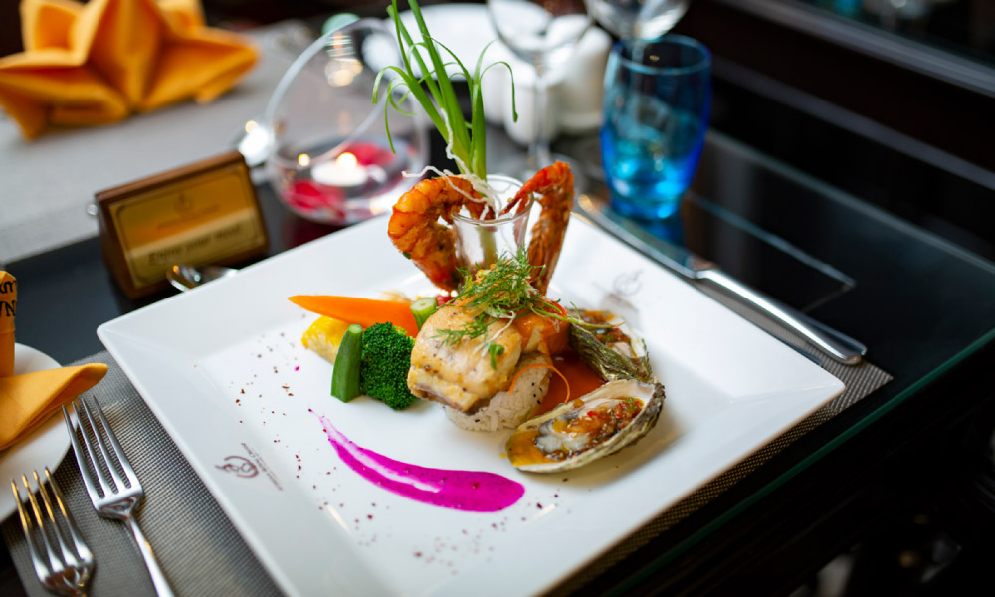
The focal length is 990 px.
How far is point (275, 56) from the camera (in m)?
0.895
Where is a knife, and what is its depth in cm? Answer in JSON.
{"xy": [724, 281], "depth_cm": 59.1}
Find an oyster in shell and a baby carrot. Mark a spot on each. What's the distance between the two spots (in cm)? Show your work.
Oyster in shell: pixel (587, 427), depth ≈ 47.1 cm
Baby carrot: pixel (359, 310), depth ≈ 53.7 cm
Offset across the image ≈ 13.0 cm
Depth offset = 53.7 - 47.1 = 6.6 cm
Straight-line distance = sqrt(offset across the image^2 + depth offset^2) = sqrt(13.0^2 + 6.6^2) = 14.6 cm
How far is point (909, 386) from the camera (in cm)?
52.2
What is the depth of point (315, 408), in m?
0.506
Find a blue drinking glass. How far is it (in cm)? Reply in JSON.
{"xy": [655, 122], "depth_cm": 65.8}
